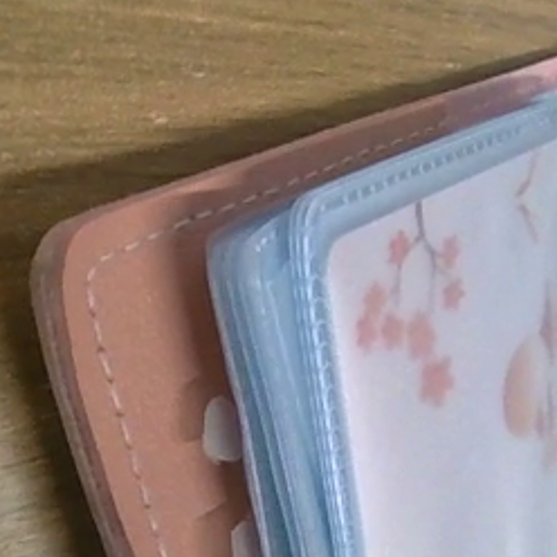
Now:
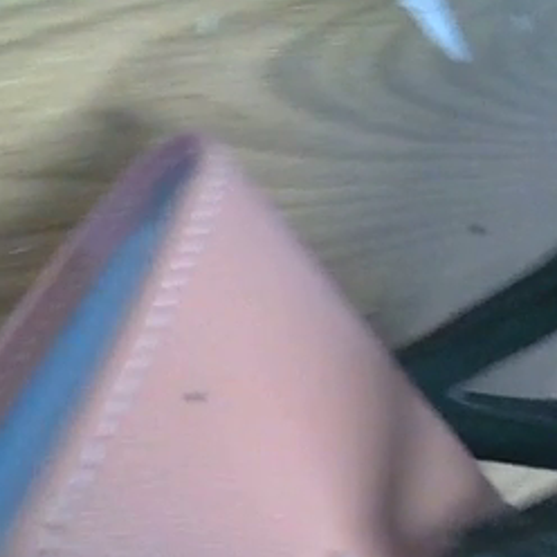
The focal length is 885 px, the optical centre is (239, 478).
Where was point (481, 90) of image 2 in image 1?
out of view
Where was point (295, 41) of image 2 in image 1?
out of view
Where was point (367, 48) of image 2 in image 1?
out of view
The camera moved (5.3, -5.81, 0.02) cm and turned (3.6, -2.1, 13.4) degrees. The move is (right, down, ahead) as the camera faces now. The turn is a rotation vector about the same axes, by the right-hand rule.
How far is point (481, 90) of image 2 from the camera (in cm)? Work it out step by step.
Same point in image 1: out of view, so can't triangulate
Depth by eye: about 19.0 cm
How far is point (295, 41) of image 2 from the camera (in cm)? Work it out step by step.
Same point in image 1: out of view, so can't triangulate
Depth by eye: about 15.1 cm
